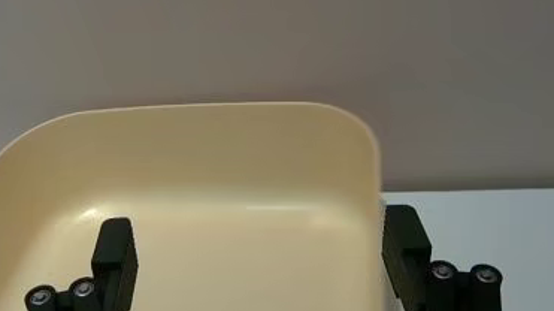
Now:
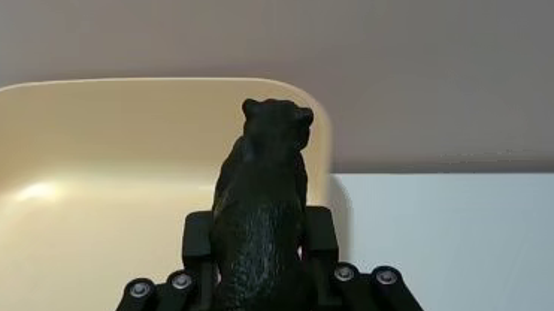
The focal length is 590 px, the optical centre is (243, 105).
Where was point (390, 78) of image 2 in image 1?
[431, 99]
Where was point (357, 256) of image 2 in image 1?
hidden
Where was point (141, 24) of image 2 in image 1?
[193, 54]
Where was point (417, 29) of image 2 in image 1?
[456, 52]
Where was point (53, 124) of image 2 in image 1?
[106, 151]
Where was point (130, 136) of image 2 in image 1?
[181, 161]
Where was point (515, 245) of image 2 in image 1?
out of view
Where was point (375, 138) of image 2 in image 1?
[416, 157]
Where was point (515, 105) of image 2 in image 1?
[552, 122]
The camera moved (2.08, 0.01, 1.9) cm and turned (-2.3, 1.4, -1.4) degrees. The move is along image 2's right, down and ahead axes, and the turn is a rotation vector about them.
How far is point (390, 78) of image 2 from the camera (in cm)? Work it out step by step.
In image 1: (431, 99)
Lens distortion: small
With the camera's turn undone = (431, 99) rotated by (2.3, -1.4, 1.4) degrees = (416, 80)
Parallax in x = 416 - 390 = 26 px
Pixels from centre = 416 - 243 = 173 px
Depth = (focal length * move right - pixels from centre * move ahead) / parallax = (590 * 2.08 - 173 * 1.9) / 26 = (1227.2 - 328.7) / 26 = 898.5 / 26 = 34.6 cm
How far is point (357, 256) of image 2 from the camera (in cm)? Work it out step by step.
In image 1: hidden, so can't triangulate
Depth: about 34.1 cm
